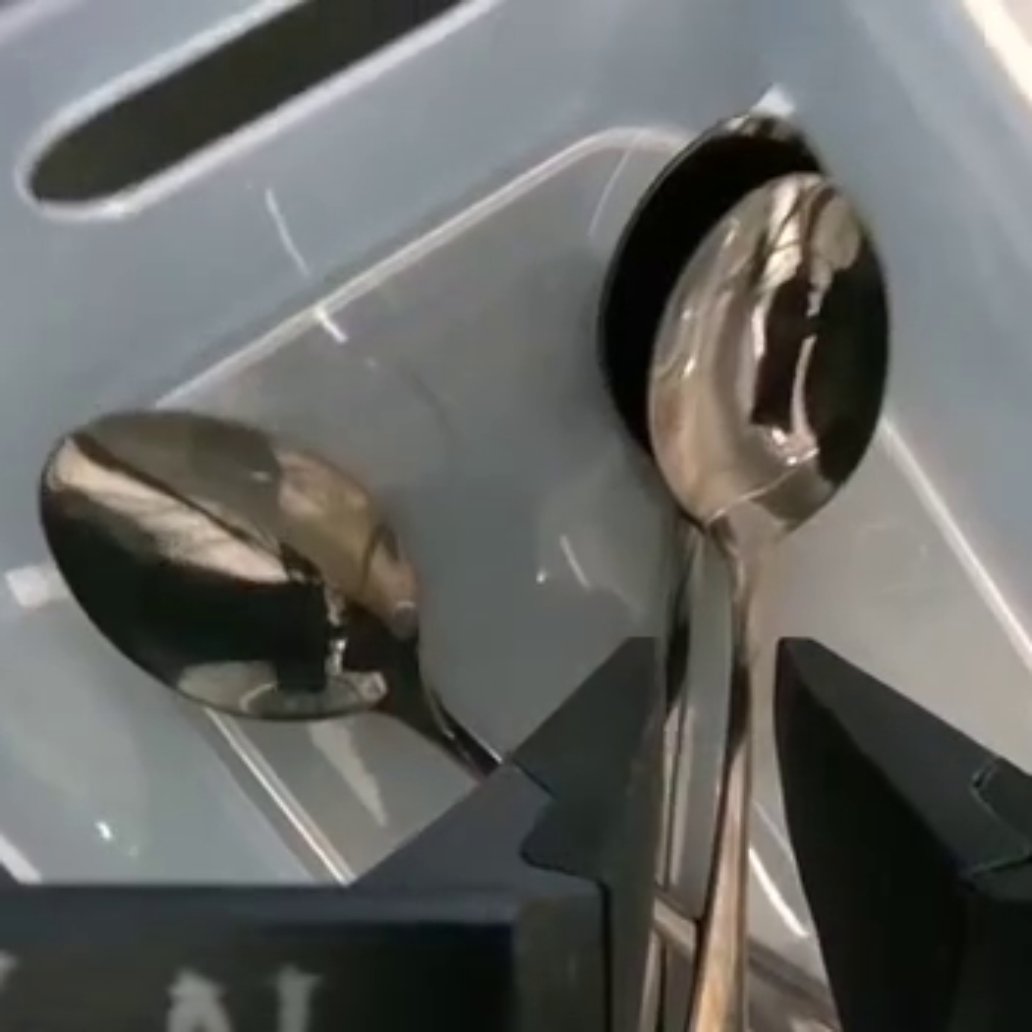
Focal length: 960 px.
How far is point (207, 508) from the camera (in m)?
0.132
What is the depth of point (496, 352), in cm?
15.4
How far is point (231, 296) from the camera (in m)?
0.148
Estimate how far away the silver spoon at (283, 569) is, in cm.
13.8
